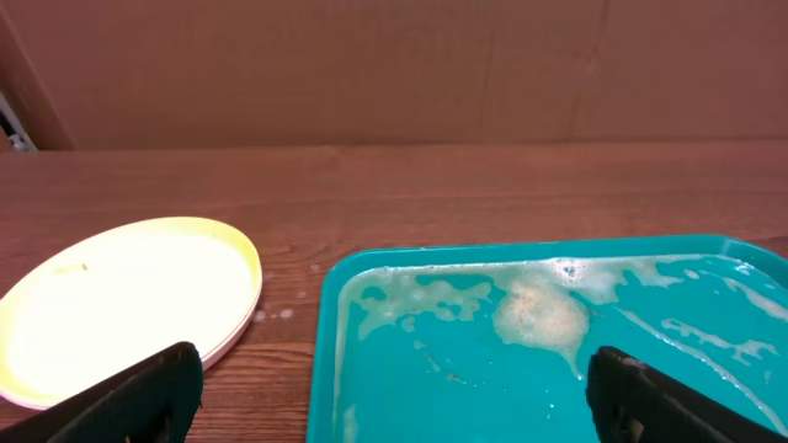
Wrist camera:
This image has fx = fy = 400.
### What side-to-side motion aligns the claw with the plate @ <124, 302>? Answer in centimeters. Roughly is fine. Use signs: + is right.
-22

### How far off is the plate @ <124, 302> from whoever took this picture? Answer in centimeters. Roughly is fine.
32

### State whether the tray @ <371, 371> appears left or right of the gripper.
left

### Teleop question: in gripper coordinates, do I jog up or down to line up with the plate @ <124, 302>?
down

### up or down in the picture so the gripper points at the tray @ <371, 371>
down

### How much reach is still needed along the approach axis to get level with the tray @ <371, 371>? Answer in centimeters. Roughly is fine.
13

